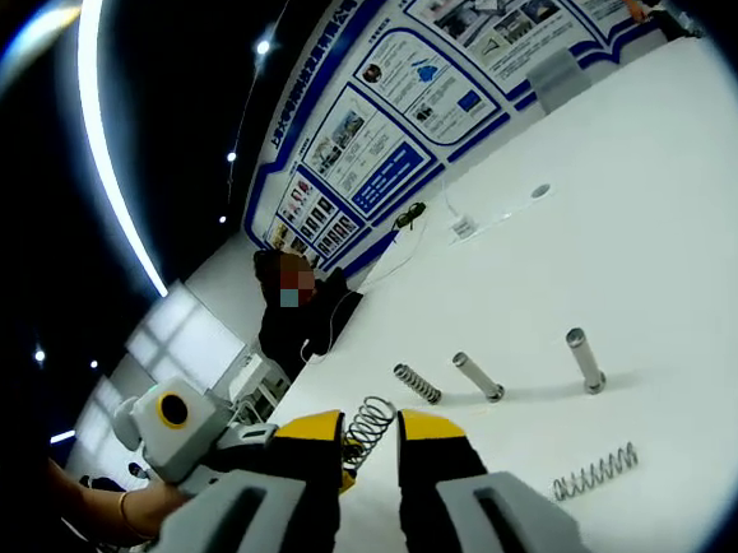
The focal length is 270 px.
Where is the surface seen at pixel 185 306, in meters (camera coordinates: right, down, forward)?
(-3.241, 0.499, 3.910)

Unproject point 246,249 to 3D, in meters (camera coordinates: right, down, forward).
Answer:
(-2.363, -0.543, 4.790)

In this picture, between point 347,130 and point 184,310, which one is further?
point 184,310

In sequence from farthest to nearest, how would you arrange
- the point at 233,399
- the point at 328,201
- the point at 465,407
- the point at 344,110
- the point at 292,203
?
the point at 292,203
the point at 328,201
the point at 344,110
the point at 233,399
the point at 465,407

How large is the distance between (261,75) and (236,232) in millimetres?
3386

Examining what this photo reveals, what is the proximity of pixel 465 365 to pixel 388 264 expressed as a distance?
2.288 ft

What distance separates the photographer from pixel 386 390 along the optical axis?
33.4 cm

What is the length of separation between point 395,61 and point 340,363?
2220 mm

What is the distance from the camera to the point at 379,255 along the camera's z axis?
3.46 metres

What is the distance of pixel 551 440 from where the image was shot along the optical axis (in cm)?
12.0

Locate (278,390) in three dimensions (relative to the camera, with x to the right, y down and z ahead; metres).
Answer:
(-0.906, 1.130, 2.392)

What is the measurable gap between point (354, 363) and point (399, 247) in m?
0.52

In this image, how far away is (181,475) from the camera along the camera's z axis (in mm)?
111

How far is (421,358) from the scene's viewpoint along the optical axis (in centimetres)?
33.0

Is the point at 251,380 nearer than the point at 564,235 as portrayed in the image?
No

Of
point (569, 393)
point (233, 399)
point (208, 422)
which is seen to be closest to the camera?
point (569, 393)

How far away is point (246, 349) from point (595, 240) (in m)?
4.80

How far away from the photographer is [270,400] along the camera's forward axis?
1791 mm

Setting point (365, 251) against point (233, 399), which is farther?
point (365, 251)

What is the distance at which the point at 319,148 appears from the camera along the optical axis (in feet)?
8.65

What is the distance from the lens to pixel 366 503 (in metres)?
0.19

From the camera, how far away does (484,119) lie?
5.526 feet

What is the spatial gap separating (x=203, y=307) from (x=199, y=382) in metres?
1.32
